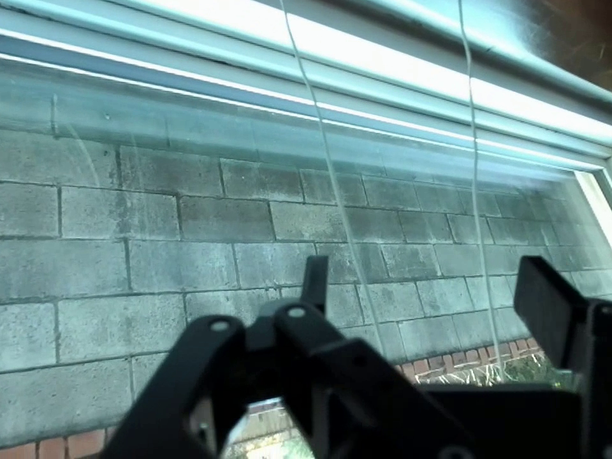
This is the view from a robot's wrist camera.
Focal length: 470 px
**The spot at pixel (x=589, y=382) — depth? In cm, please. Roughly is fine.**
8 centimeters

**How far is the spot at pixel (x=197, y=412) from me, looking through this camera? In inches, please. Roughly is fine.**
3 inches

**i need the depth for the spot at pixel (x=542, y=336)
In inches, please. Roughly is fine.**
6 inches

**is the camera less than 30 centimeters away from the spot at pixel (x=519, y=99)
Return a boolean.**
false

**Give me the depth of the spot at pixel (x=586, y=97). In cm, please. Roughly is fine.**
52 centimeters

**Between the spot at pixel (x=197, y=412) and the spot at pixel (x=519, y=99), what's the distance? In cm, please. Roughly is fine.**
49 centimeters

